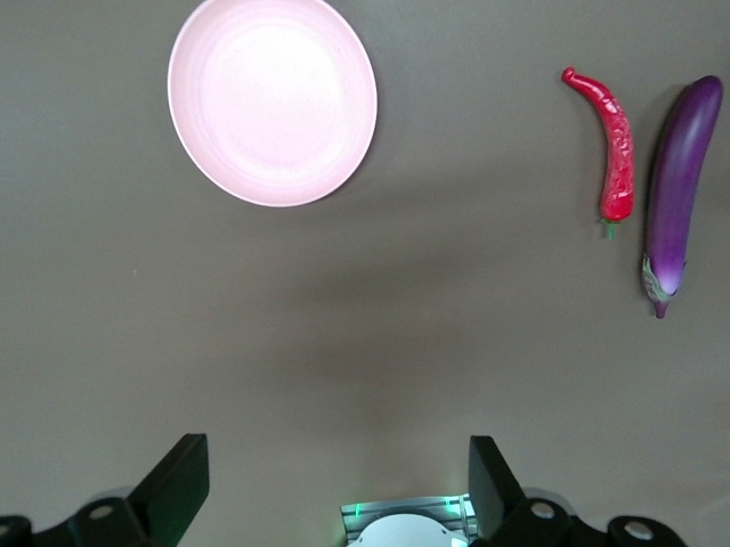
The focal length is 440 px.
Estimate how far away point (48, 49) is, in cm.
41.9
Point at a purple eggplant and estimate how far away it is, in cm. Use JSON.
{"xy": [692, 116], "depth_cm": 40.5}
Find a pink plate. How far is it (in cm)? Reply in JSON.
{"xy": [272, 94], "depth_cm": 43.0}
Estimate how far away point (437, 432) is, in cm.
57.5
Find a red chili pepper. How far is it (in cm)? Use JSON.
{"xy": [617, 199], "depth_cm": 44.4}
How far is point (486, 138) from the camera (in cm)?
44.4
